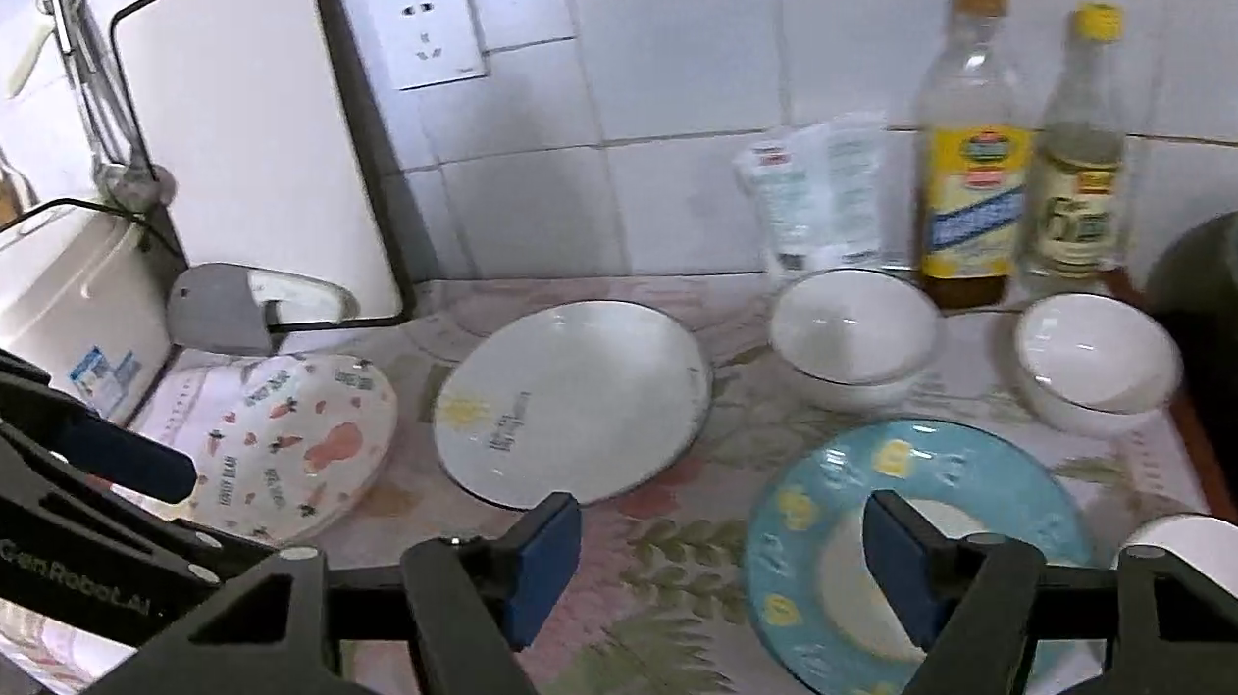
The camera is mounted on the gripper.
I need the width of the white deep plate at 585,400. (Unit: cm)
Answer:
19.2 cm or so.
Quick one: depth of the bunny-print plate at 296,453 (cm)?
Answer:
About 51.7 cm from the camera.
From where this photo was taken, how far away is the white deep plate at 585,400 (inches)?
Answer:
Around 19.7 in.
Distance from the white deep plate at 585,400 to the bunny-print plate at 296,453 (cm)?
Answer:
~25.4 cm
